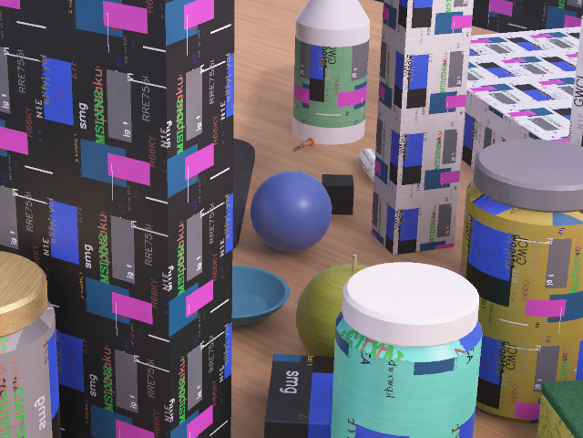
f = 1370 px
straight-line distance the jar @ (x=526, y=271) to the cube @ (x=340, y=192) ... 31.3 centimeters
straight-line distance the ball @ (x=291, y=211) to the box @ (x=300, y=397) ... 21.4 centimeters
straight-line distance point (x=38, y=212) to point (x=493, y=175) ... 23.5 centimeters
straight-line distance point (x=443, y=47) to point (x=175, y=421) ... 36.1 centimeters
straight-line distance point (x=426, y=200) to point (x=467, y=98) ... 18.8 centimeters
